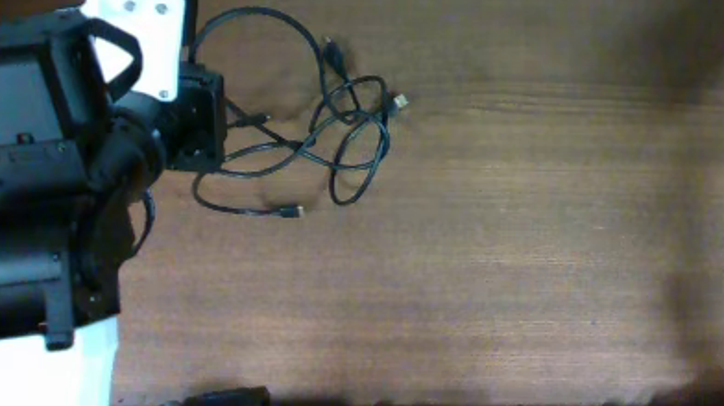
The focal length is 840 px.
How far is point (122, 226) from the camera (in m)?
0.45
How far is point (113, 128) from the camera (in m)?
0.51
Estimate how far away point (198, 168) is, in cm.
57.7
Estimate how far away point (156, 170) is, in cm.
52.8
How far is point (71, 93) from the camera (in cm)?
45.1
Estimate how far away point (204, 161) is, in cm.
57.4
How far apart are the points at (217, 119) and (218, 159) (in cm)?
3.0
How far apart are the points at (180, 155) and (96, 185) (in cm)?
12.6
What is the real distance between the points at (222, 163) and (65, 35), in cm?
16.2
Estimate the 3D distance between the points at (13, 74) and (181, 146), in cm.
15.8
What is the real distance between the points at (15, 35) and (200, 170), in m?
0.17
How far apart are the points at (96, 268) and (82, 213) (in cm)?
2.8
